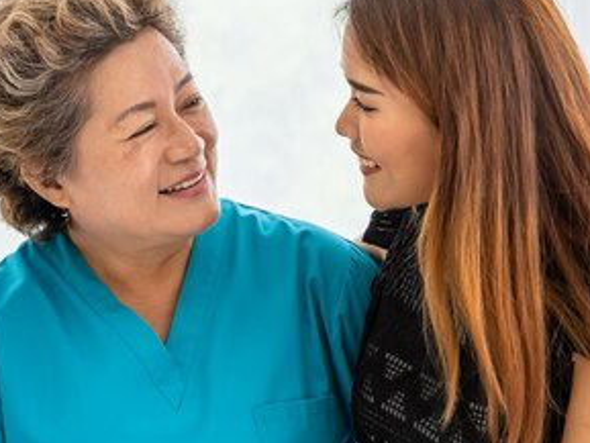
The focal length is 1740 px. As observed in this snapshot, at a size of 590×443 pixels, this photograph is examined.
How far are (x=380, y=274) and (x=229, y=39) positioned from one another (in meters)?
1.70

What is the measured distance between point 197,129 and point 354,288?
247mm

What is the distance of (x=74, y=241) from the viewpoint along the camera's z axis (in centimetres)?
189

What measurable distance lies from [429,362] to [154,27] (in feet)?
1.52

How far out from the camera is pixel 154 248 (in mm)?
1824

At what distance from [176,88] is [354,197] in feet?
5.77

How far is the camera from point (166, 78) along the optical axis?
180 centimetres

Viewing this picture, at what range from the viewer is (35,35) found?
1.77 m

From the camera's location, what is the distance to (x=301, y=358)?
1856 millimetres

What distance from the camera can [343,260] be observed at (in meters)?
1.91

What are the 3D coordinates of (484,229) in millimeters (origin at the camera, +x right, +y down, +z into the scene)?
(173, 8, 1601)

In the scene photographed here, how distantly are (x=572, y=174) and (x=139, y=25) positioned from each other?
1.59 ft

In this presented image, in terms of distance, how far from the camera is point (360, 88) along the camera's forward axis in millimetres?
1702

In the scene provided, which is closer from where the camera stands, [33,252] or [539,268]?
[539,268]

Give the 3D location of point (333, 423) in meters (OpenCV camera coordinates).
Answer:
(0.04, 0.22, 1.86)

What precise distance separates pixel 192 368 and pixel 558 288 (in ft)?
1.36

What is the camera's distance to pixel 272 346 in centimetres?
185

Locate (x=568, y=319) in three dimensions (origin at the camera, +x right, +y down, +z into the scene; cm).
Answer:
(25, 9, 158)

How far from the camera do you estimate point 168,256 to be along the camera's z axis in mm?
1867

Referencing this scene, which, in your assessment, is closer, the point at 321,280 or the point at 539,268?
the point at 539,268
